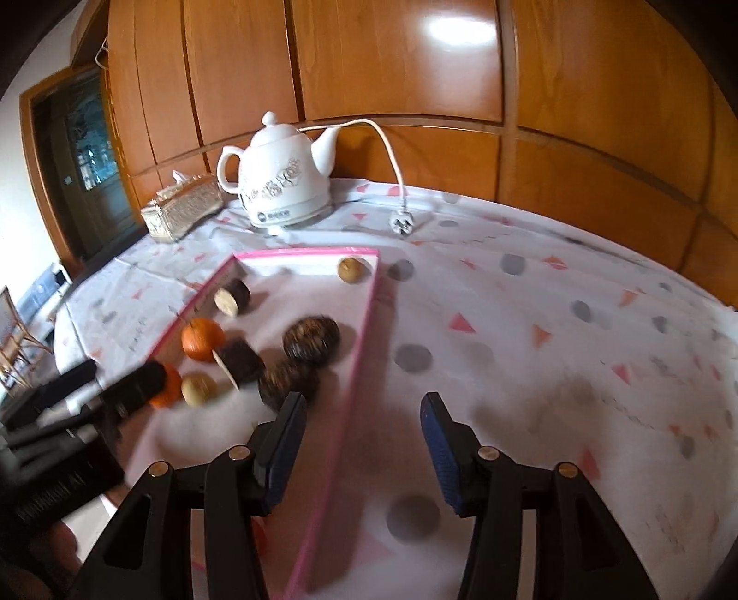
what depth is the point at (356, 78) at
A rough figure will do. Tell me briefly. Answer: 35 centimeters.
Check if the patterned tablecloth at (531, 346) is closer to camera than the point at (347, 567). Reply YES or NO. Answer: NO
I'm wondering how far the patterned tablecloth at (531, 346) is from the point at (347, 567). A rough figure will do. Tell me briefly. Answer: ~22 centimeters
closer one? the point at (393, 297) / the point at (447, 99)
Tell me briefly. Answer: The point at (393, 297) is in front.
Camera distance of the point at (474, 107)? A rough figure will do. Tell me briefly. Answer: Somewhere near 31 centimeters.
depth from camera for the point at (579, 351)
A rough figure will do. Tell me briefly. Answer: The depth is 21 centimeters.
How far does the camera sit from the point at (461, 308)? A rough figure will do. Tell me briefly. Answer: The camera is 26 centimeters from the point at (461, 308).
